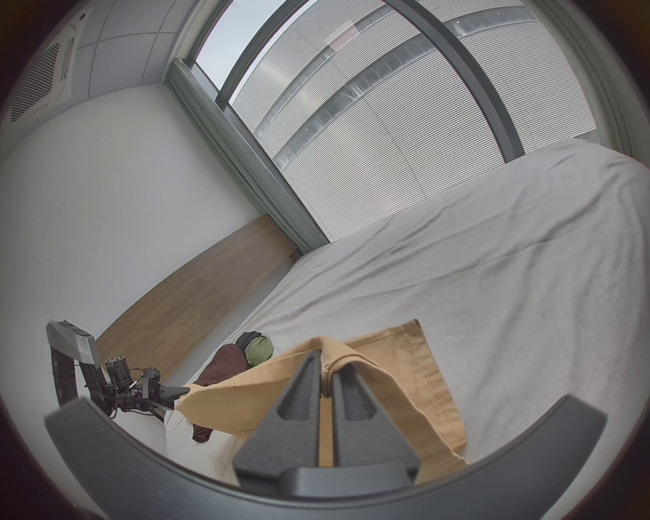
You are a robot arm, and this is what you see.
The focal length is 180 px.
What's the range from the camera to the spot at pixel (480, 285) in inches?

Roughly 10.1 in.

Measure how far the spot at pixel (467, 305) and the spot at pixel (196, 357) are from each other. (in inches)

Roughly 45.2 in.

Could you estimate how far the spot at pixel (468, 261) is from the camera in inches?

Roughly 12.8 in.

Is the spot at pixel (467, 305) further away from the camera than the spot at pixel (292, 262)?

No.

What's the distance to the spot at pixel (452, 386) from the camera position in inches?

Roughly 6.6 in.

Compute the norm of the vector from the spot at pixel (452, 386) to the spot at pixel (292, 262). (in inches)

Roughly 53.0 in.

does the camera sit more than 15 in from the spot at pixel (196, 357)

Yes.

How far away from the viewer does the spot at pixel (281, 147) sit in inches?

Roughly 46.6 in.

